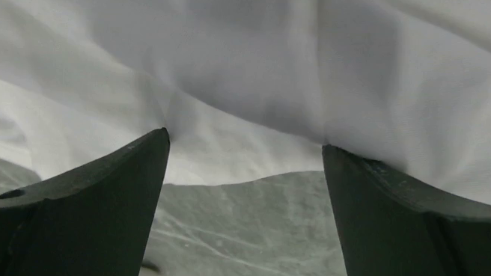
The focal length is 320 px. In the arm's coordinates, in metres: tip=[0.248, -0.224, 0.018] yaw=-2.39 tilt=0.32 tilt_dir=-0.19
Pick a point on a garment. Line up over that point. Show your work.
Garment: at (280, 37)
Spot straight below the gripper: (248, 132)
Offset right in the picture ≈ 0.014 m
Offset up in the picture ≈ 0.051 m
Picture right, in the arm's axes = (cos(yaw), sin(yaw)) = (cos(-2.39), sin(-2.39)) = (-0.731, -0.683)
Picture up, in the arm's axes = (-sin(yaw), cos(yaw)) = (0.683, -0.731)
Move = offset right * picture right + offset up * picture up = 0.014 * (-0.731, -0.683) + 0.051 * (0.683, -0.731) = (0.025, -0.047) m
New position = tip + move = (0.248, -0.224) + (0.025, -0.047) = (0.273, -0.271) m
Length of the move = sqrt(0.025^2 + (-0.047)^2) = 0.053 m
Already lined up (within 0.02 m)? 0.053 >= 0.02, so no
